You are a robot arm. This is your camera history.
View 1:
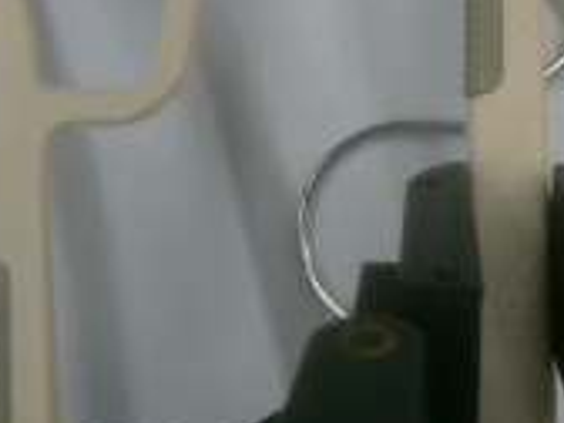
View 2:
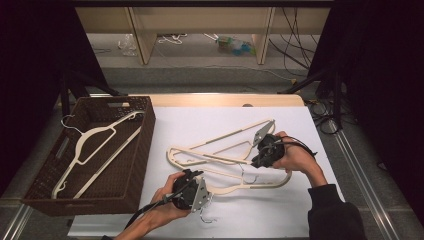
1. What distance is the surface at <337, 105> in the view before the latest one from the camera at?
~16.6 centimetres.
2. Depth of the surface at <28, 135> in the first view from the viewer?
~17.9 centimetres.
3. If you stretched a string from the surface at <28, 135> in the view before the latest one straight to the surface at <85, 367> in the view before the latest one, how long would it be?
~5.3 centimetres.
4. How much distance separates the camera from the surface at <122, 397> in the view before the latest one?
~17.1 centimetres.
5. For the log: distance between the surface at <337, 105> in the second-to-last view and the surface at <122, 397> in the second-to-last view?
~7.9 centimetres.
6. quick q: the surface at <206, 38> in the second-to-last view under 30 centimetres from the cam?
Yes.
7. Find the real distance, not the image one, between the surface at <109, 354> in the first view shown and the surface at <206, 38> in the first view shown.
~7.4 centimetres.
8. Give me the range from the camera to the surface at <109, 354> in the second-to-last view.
~17.3 centimetres.
